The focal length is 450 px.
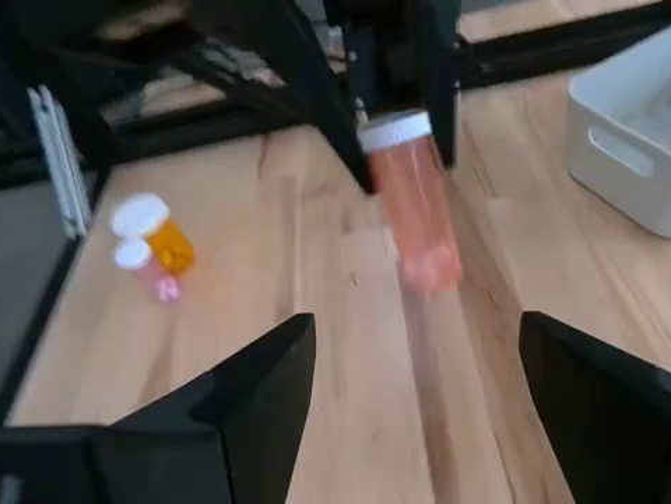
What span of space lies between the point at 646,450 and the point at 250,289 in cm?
35.6

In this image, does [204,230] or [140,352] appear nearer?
[140,352]

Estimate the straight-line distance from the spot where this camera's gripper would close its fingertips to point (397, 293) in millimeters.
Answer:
251

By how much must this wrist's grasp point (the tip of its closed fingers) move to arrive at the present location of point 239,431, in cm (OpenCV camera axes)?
(-3.5, 0.6, -4.3)

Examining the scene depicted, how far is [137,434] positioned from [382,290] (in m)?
0.32

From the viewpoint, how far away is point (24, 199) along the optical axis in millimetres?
573

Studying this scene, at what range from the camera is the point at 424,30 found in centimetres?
13.9

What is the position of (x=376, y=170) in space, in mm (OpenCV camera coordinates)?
(14, -27, 151)

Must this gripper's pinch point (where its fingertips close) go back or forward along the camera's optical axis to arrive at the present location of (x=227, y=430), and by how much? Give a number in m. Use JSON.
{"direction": "back", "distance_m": 0.047}

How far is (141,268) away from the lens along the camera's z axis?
1.223 feet

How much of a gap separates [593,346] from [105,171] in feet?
1.95

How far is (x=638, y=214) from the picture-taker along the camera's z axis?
0.33 m

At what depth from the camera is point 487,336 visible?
31.4 centimetres

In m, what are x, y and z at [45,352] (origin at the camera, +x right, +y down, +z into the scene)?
(-0.245, 0.085, 0.408)

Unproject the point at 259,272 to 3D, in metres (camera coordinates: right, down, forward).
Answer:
(-0.065, 0.018, 0.407)

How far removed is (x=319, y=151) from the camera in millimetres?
495

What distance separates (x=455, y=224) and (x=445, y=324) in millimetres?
99

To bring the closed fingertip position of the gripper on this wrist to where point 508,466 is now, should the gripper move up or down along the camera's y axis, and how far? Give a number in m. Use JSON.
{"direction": "down", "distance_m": 0.109}

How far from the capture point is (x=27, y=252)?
0.51 metres

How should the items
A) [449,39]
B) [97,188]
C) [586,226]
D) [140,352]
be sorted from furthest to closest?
[97,188] → [140,352] → [586,226] → [449,39]

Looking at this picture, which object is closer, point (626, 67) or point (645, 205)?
point (645, 205)

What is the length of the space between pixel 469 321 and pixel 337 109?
22.7 cm

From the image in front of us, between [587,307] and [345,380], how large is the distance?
0.594ft

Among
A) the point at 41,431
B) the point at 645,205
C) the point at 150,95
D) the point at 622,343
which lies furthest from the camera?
the point at 150,95

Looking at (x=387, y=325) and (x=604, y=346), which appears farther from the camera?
(x=387, y=325)

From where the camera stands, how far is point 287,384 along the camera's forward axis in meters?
0.08

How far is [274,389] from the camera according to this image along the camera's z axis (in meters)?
0.08
